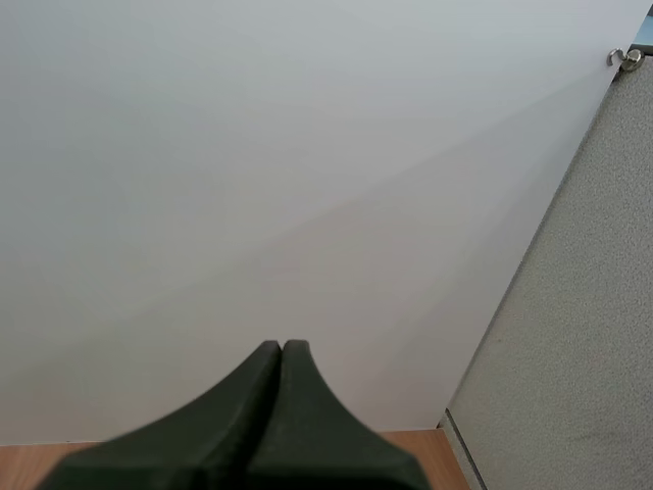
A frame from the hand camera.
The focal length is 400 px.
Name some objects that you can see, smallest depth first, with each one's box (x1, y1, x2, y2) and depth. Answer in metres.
- white board: [0, 0, 649, 443]; 0.405 m
- metal clip: [607, 48, 645, 71]; 0.419 m
- gray partition panel: [450, 60, 653, 490]; 0.480 m

